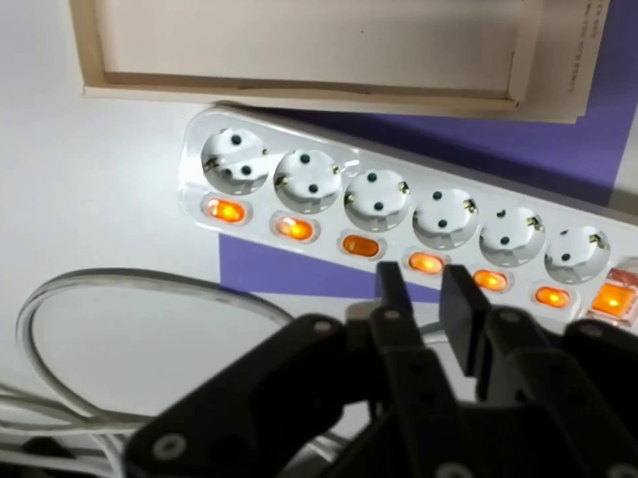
Question: Which is nearer to the camera, would you say: the purple sheet near column 612, row 133 or the spot at pixel column 92, row 292?
[A] the spot at pixel column 92, row 292
[B] the purple sheet near column 612, row 133
Answer: B

Question: Depth ordering question: the wooden tray near column 300, row 101 in front of the spot at pixel column 140, row 433 relative to the camera?
[A] Yes
[B] No
Answer: B

Question: depth of the large lit switch near column 614, row 300
[A] 118.9 centimetres
[B] 30.3 centimetres
[C] 60.0 centimetres
Answer: B

Question: Camera-to-white power strip near column 411, row 230 range?
[A] 66.6 centimetres
[B] 28.9 centimetres
[C] 43.9 centimetres
[D] 100.9 centimetres
Answer: B

Question: How far from the camera would you say the spot at pixel column 153, row 214 is?
[A] 82.0 centimetres
[B] 33.3 centimetres
[C] 52.2 centimetres
Answer: B

Question: From this vantage point, how far off is the spot at pixel column 307, row 87?
[A] 29.6 centimetres
[B] 62.1 centimetres
Answer: A

Question: Find the depth of the spot at pixel column 69, row 207.
[A] 72.4 centimetres
[B] 33.3 centimetres
[C] 15.3 centimetres
Answer: B

Question: Less than 20 centimetres between the lens and the spot at pixel column 618, row 334?
[A] Yes
[B] No
Answer: A

